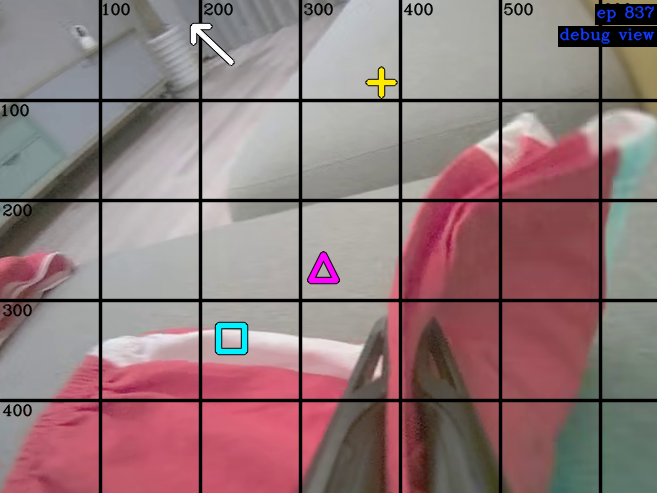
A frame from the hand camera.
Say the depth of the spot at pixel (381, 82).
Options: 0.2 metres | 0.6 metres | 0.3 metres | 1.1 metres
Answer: 0.6 metres
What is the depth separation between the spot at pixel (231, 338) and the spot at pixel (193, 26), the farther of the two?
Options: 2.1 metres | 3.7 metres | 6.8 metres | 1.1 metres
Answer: 3.7 metres
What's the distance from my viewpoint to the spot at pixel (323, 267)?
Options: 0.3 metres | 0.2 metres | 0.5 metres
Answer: 0.3 metres
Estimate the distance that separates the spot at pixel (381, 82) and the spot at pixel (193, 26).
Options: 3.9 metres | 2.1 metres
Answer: 3.9 metres
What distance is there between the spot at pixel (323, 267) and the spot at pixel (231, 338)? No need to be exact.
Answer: 0.1 metres
